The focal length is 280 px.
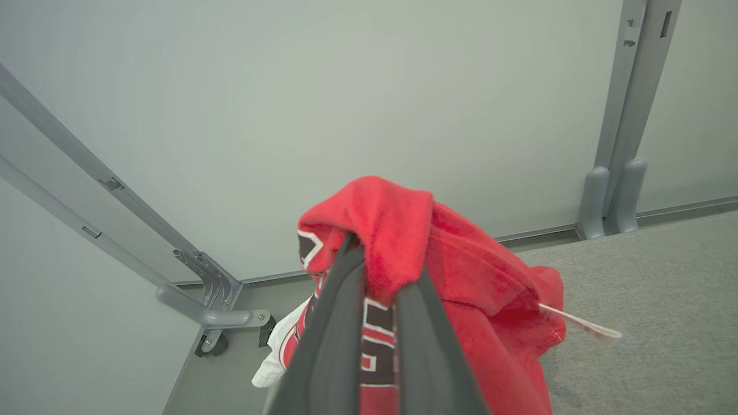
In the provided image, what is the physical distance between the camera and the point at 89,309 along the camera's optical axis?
536mm

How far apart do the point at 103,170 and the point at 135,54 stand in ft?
0.968

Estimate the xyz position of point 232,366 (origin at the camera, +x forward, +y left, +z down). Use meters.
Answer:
(0.727, 0.361, 0.450)

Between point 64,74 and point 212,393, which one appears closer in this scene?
point 64,74

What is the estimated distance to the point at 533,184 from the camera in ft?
1.763

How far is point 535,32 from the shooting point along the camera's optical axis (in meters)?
0.376

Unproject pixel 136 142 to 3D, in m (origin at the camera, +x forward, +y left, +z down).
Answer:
(0.529, 0.448, -0.106)

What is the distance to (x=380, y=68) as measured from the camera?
42.0cm

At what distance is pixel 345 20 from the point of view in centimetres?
38.4

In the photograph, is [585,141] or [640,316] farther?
[585,141]

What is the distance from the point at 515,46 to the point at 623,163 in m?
0.324

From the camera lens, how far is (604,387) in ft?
0.696

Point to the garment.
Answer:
(461, 276)

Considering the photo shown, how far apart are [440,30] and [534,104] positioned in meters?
0.193

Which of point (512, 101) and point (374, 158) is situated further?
point (374, 158)

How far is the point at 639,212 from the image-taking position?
0.565 metres

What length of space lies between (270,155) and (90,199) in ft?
1.353

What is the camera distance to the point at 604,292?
0.269 m
